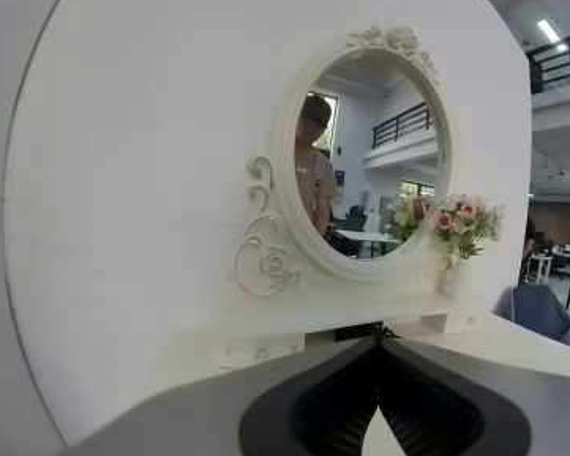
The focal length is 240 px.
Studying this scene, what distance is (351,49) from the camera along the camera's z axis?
48.8cm

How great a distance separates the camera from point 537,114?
166.0cm

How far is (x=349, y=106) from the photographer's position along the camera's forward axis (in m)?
0.55

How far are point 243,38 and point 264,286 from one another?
563mm

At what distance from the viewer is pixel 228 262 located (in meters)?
0.54

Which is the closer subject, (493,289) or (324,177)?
(324,177)

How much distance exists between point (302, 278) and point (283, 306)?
0.08m

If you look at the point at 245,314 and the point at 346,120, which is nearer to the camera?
the point at 245,314

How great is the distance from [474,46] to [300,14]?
2.218ft

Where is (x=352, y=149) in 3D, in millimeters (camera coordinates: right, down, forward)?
(161, -201, 566)

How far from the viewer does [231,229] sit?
0.54m

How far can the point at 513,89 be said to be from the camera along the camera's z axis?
631 mm

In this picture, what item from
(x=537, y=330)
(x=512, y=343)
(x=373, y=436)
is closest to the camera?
(x=373, y=436)

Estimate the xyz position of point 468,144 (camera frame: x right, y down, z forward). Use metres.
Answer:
(0.562, -0.281, 0.580)

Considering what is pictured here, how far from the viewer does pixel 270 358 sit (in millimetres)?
436

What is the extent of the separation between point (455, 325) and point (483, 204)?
1.141ft

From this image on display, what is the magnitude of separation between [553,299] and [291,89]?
1385 mm

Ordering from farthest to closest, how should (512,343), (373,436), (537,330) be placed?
(537,330), (512,343), (373,436)

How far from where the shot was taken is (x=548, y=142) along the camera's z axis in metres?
1.90

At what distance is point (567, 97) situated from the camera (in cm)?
117.2

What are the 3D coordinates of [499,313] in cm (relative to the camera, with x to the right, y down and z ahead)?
(91.2, 39.9, 72.5)

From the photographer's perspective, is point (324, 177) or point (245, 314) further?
point (324, 177)

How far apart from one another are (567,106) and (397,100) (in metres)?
2.97
